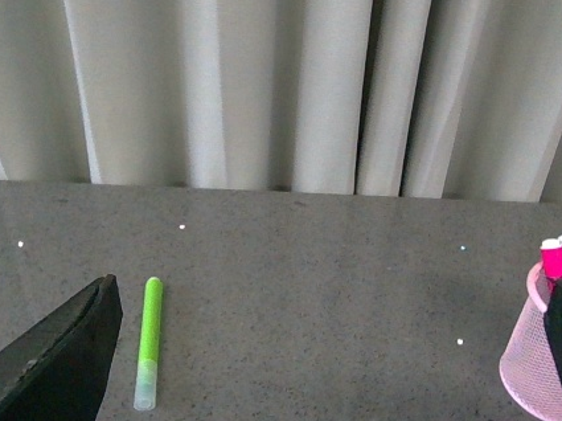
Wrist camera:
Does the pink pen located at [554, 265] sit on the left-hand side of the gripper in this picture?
no

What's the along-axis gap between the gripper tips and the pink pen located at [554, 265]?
about 22.3 centimeters

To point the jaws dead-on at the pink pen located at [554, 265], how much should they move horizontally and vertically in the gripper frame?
right by 19.0 centimeters / down by 16.9 centimeters

